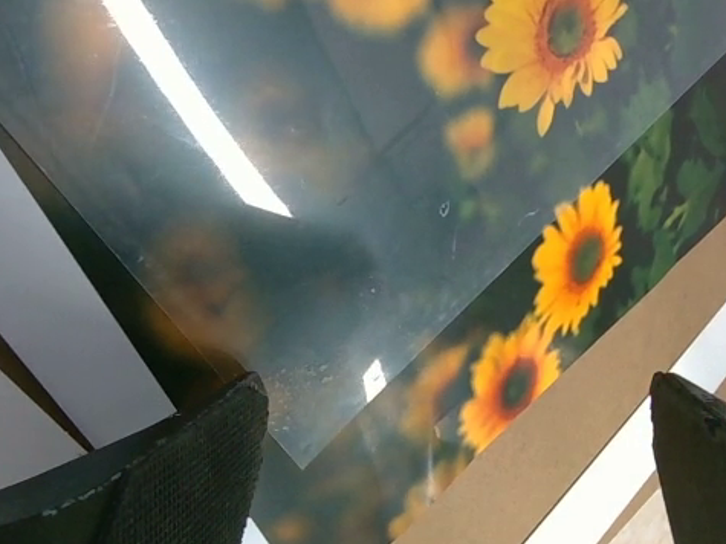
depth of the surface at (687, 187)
I'd estimate 24.4 cm.

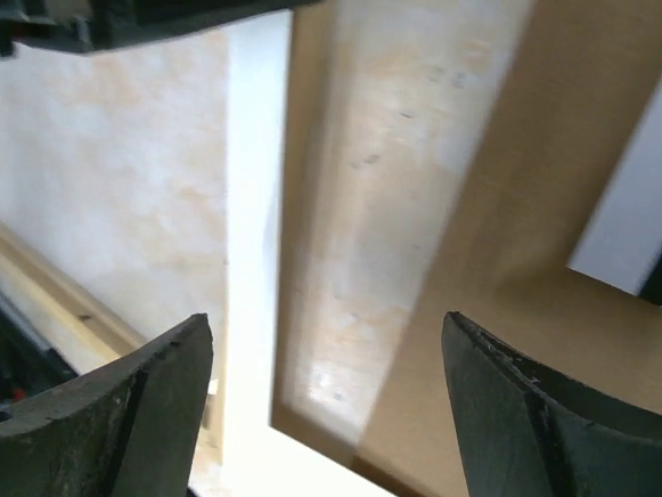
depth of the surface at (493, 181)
I'd estimate 14.3 cm.

